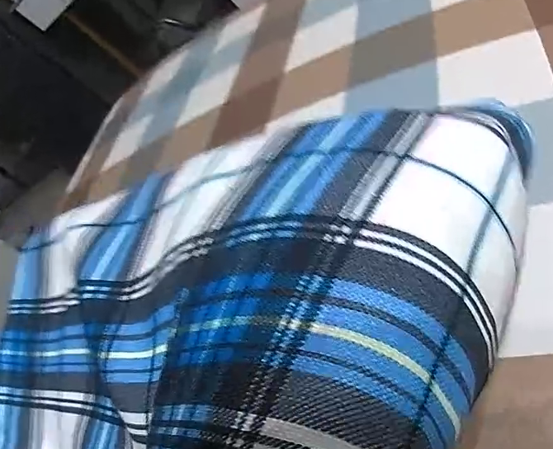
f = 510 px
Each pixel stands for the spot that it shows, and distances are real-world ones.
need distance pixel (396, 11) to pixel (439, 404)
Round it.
~34cm
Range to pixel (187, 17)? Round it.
Its depth is about 169cm.
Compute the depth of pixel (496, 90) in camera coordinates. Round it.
The depth is 26cm.
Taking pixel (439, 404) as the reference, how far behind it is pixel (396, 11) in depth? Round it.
27cm.
